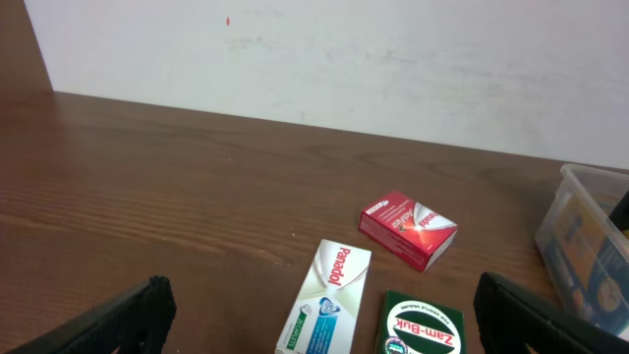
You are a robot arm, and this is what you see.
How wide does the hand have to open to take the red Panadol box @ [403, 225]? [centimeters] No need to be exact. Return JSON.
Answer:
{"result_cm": 9}
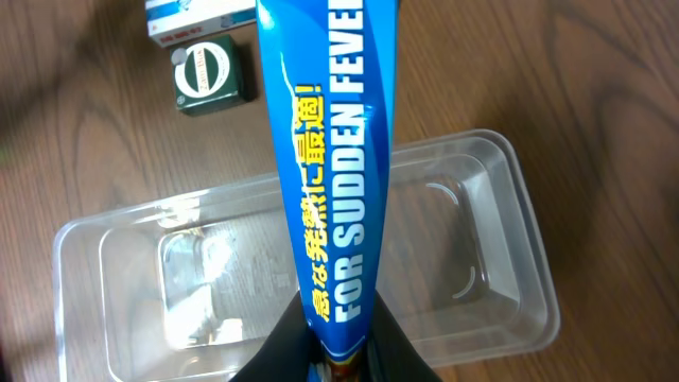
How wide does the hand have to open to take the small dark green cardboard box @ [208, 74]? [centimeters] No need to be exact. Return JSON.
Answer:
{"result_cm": 6}
